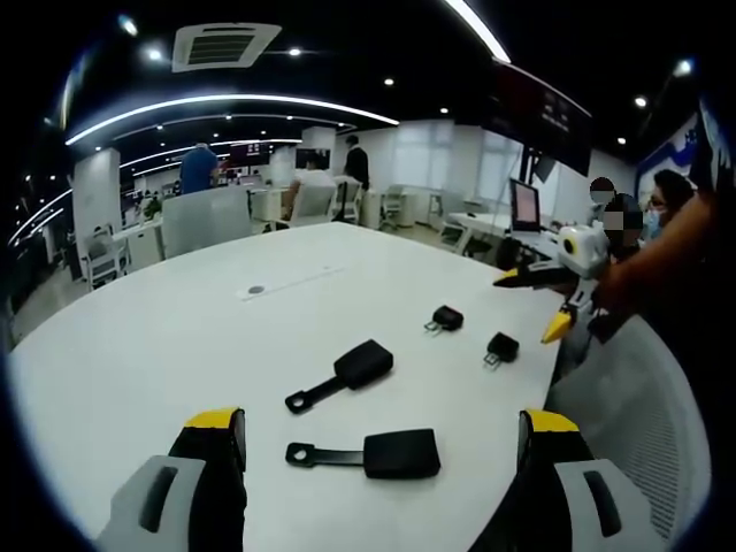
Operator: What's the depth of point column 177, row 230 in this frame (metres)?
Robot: That's 0.774 metres.
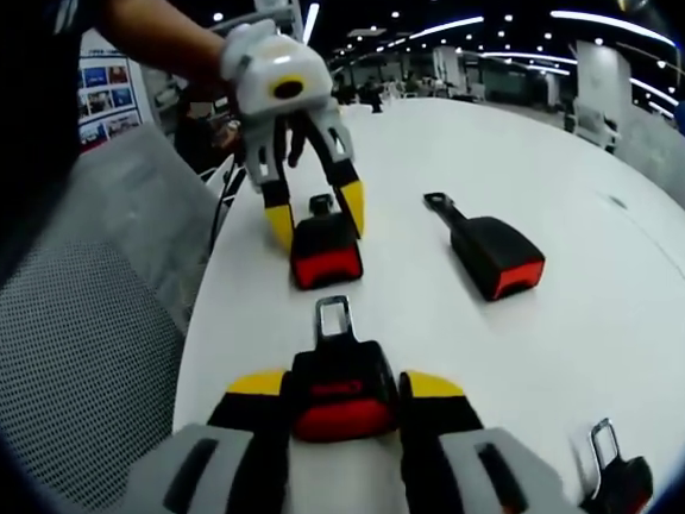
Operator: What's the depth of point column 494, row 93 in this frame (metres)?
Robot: That's 3.921 metres.
